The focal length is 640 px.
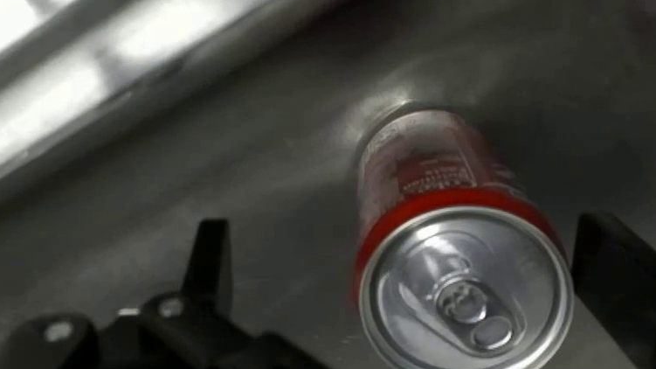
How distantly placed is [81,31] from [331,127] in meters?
0.12

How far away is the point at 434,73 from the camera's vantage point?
23.0 centimetres

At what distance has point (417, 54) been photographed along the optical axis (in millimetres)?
228

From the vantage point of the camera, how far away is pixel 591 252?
0.16 meters

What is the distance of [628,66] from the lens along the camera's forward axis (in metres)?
0.23

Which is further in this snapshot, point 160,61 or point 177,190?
point 177,190

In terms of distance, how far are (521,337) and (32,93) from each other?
4.86 inches

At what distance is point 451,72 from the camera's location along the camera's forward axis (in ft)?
0.75

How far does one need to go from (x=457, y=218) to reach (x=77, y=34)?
9.2cm

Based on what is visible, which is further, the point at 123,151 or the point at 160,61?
the point at 123,151

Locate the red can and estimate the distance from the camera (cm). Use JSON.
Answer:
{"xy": [459, 246], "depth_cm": 15.2}

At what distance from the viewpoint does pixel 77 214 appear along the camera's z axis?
24.6 cm

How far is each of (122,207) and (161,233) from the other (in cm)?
1.8

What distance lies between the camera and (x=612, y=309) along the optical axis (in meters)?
0.15

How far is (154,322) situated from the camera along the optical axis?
0.363 ft

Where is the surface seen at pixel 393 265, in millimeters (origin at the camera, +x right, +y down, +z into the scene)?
(15, 19, 154)

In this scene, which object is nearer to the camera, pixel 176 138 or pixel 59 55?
pixel 59 55

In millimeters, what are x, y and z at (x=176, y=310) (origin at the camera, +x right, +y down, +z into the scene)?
(-27, 23, 114)
